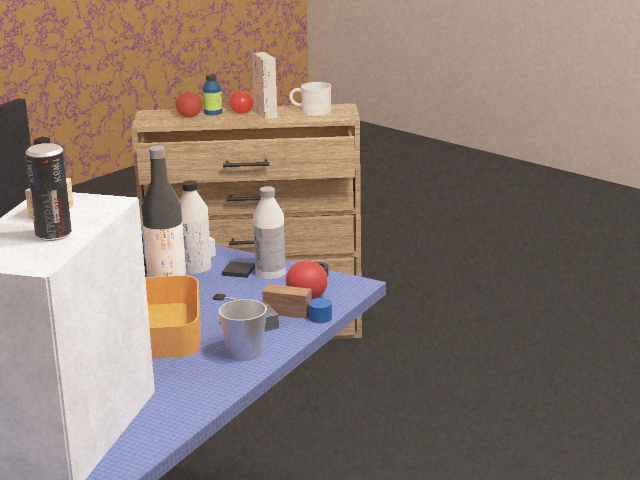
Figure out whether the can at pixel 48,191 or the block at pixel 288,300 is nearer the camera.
the can
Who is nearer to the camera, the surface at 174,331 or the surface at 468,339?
the surface at 174,331
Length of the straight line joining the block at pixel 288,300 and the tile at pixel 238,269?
23 centimetres
